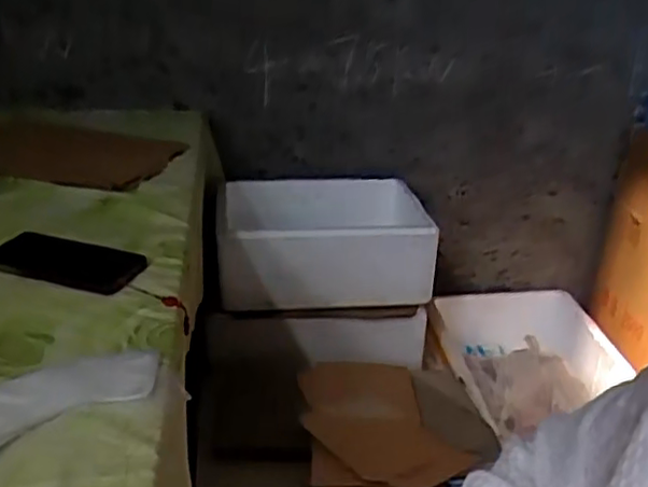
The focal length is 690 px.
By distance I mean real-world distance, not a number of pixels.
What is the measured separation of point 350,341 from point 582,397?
43.5 centimetres

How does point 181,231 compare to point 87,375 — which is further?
point 181,231

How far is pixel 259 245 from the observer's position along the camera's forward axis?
117.0 cm

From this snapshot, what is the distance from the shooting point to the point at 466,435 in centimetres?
101.8

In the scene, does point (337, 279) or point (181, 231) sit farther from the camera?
point (337, 279)

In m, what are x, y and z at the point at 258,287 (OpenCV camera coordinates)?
(-0.114, 0.076, 1.206)

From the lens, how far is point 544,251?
1740mm

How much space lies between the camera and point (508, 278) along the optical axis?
1.75m

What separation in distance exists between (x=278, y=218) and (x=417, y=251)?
0.30 metres

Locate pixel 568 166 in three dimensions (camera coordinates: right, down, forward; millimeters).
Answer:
(584, -184, 1644)

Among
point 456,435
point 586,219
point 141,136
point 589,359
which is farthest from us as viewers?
point 586,219

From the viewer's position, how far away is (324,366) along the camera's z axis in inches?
47.77

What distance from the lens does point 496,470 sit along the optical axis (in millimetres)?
396

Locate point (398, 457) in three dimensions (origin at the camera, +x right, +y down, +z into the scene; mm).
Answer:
(101, 289, 934)

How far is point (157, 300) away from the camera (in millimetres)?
701

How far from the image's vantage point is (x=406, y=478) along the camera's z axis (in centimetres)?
89.9

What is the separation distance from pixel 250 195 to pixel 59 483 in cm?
95.6

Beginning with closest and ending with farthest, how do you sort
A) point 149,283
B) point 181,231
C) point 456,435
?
1. point 149,283
2. point 181,231
3. point 456,435

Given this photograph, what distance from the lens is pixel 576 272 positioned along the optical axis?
5.837 feet

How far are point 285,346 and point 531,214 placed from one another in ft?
2.56

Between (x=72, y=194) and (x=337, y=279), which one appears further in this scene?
(x=337, y=279)

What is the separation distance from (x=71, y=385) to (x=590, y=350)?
1285 millimetres

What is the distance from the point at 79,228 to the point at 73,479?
0.39 metres
